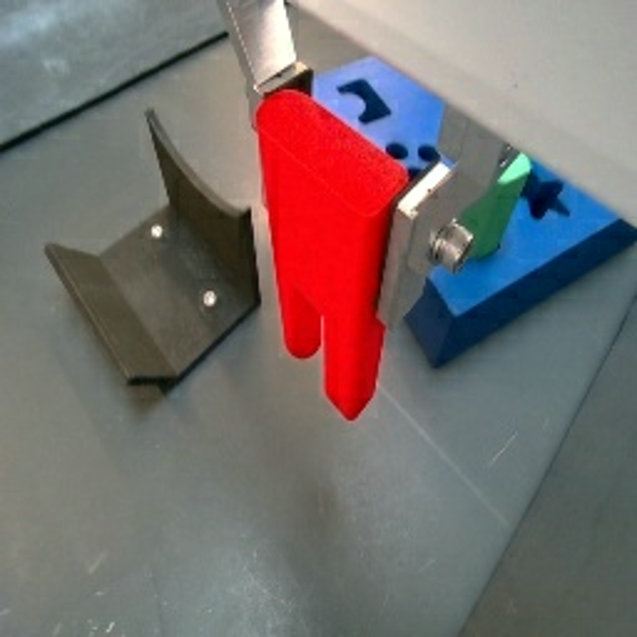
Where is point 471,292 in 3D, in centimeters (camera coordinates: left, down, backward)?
(-10.5, -1.4, -25.3)

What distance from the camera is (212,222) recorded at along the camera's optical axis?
292 mm

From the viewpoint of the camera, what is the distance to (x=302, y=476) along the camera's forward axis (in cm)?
24.9

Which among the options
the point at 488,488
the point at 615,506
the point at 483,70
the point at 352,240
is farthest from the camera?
the point at 488,488

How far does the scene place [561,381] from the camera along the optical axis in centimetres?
28.2

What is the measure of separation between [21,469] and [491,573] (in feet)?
0.967

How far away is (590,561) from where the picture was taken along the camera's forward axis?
0.193 meters

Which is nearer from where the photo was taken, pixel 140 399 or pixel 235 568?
pixel 235 568

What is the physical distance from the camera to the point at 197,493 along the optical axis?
0.796ft

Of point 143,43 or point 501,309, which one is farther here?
point 143,43

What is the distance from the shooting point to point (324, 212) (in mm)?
119

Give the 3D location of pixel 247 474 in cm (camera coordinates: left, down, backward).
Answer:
(4.1, 7.3, -24.9)

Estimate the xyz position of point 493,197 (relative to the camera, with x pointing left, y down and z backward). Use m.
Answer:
(-0.111, -0.056, -0.234)

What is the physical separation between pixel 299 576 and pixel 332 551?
0.070 feet

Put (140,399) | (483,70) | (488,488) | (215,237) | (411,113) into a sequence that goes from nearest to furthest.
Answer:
1. (483,70)
2. (488,488)
3. (140,399)
4. (215,237)
5. (411,113)

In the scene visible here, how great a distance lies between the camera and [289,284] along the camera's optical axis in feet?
0.554

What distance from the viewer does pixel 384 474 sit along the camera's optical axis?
0.250 meters

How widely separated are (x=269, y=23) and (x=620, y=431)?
0.854ft

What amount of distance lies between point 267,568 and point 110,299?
0.181m

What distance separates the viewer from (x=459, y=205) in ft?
0.342

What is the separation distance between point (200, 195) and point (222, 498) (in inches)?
6.30

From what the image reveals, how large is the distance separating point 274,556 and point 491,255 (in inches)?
8.05

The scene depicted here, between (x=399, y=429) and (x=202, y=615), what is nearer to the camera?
(x=202, y=615)
